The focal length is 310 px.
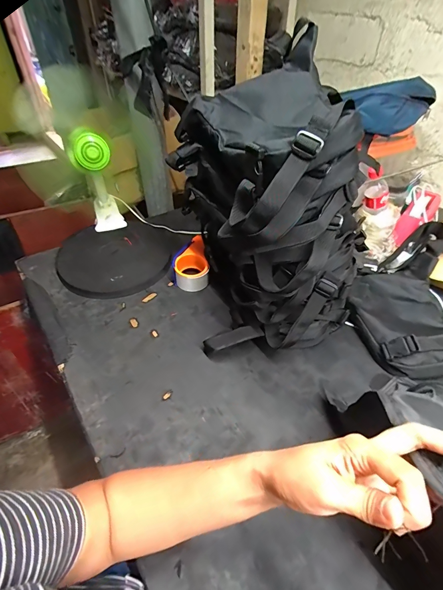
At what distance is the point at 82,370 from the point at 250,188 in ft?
1.424

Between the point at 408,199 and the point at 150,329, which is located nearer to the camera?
the point at 150,329

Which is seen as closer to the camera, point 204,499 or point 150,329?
point 204,499

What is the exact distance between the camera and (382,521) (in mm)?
192

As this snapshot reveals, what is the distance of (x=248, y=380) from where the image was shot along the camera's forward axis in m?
0.561

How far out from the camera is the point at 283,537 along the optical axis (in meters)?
0.378

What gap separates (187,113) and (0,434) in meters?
1.354

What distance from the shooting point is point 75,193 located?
1.869 metres

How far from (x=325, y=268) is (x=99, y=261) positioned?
531 mm

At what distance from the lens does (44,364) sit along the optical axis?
108.4cm

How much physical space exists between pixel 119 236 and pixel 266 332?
1.644 feet

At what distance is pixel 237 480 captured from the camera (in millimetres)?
268

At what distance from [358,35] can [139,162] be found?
2.999 feet

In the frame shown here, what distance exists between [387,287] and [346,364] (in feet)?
0.758

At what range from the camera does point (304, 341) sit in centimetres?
61.6

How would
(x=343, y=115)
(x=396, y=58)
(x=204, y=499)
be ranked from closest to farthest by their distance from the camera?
(x=204, y=499), (x=343, y=115), (x=396, y=58)

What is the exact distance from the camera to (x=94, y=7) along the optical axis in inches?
66.76

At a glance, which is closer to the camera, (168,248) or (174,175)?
(168,248)

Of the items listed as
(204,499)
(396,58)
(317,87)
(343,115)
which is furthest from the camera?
(396,58)

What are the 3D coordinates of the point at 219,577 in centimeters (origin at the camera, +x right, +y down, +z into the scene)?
(-0.2, 33.4, 36.3)

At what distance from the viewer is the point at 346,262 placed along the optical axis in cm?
52.3

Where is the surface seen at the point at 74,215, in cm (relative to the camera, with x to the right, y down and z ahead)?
(-65.9, -35.7, 137.0)

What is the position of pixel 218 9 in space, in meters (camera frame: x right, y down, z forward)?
(-0.012, -1.032, 1.109)
